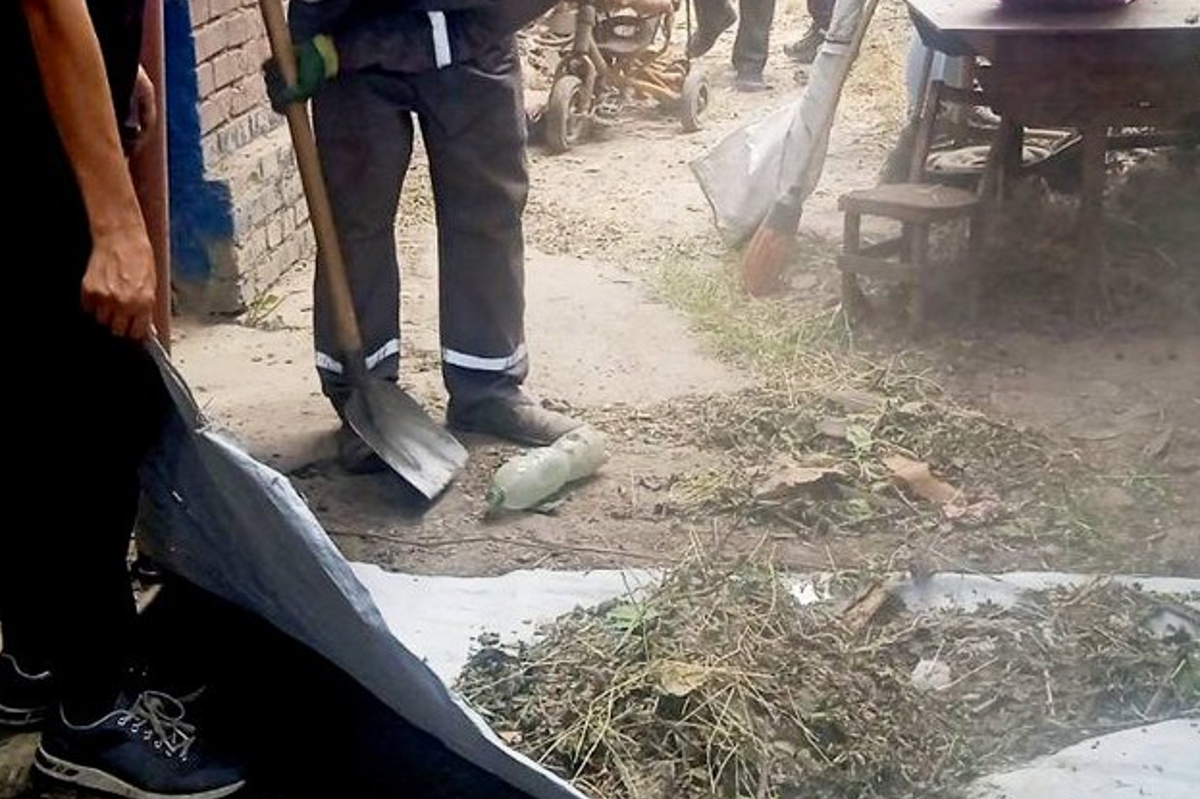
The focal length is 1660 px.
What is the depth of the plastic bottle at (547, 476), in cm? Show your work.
Edge pixels: (488, 498), (606, 447)
Actual size ≈ 28.5 cm
Size in pixels = √((606 - 488)² + (498 - 447)²) = 129 px
Depth = focal length · actual size / size in pixels = 1660 · 28.5 / 129 = 366.7 cm
